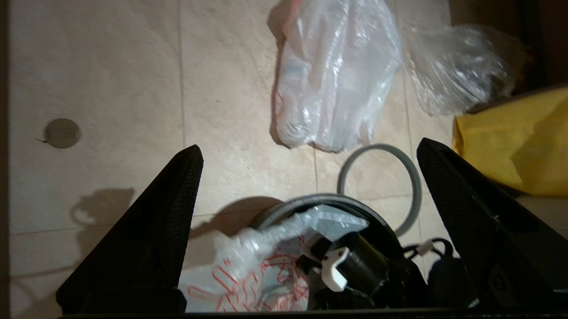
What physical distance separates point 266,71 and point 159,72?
239 millimetres

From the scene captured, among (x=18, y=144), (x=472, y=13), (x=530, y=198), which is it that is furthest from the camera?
(x=472, y=13)

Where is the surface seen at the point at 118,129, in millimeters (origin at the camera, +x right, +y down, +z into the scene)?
(-337, -71, 581)

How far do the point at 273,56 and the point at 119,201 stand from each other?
476 millimetres

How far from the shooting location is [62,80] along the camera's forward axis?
0.556 m

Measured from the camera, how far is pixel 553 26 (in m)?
0.911

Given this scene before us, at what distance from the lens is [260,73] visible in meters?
0.693

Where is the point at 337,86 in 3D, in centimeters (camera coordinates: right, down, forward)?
(12.3, -18.0, 66.0)

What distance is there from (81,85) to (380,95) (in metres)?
0.628

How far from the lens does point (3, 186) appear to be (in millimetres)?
504

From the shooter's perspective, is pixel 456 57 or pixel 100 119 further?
pixel 456 57

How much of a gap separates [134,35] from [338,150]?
20.27 inches

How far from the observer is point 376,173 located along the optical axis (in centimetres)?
77.0

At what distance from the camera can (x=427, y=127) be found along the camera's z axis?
0.840m

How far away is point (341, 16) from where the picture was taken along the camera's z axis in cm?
60.3

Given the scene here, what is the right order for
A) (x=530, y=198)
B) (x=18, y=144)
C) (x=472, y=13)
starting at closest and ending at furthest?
(x=18, y=144)
(x=530, y=198)
(x=472, y=13)

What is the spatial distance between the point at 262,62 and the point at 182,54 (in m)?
0.183

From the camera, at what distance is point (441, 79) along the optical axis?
0.801m

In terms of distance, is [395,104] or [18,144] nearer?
[18,144]

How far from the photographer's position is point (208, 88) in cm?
64.9

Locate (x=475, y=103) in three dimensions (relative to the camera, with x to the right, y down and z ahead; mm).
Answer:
(539, -174, 806)

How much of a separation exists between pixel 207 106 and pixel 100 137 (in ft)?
0.727

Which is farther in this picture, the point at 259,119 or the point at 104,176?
the point at 259,119
